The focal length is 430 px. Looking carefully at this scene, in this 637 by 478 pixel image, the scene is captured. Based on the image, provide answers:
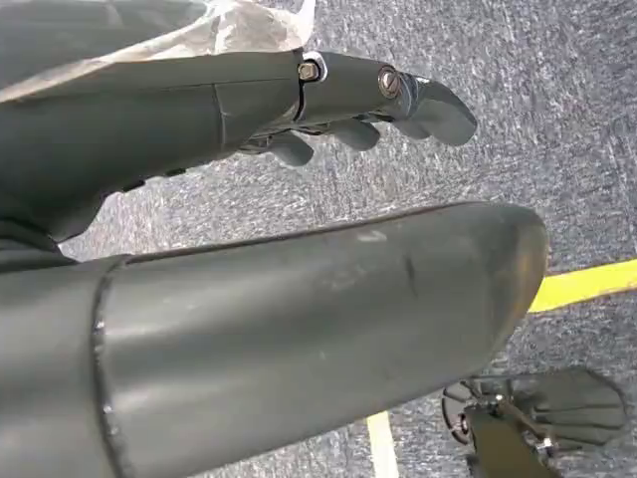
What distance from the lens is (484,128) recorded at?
0.578 meters

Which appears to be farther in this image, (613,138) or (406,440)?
(406,440)

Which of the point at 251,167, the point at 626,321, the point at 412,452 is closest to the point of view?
the point at 626,321

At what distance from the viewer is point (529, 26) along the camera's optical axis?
547 millimetres

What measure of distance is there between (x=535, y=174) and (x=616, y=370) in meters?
0.256

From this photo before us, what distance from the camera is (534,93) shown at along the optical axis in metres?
0.540

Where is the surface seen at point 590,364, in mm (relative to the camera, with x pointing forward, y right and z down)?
(483, 327, 152)

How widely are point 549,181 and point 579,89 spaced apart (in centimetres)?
12.0

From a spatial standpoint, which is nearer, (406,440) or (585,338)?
(585,338)

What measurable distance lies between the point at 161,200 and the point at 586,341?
2.867 feet

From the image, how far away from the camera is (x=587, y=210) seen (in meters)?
0.496

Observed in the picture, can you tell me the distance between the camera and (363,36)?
2.310 feet

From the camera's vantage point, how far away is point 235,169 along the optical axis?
0.860m

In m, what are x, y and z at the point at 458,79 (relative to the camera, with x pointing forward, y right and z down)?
(0.605, 0.204, -0.233)

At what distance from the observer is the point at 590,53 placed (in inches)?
19.79

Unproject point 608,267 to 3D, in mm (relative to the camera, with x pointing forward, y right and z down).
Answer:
(478, 346, 34)

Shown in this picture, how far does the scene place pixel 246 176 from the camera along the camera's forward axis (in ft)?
2.761

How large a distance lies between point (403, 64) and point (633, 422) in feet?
1.881

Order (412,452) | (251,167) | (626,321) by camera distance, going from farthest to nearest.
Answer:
(251,167) > (412,452) > (626,321)

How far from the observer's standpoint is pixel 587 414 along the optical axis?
0.474 metres

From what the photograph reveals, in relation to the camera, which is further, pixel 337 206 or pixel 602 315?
pixel 337 206

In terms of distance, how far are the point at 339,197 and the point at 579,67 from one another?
1.269ft

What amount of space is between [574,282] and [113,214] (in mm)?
1034
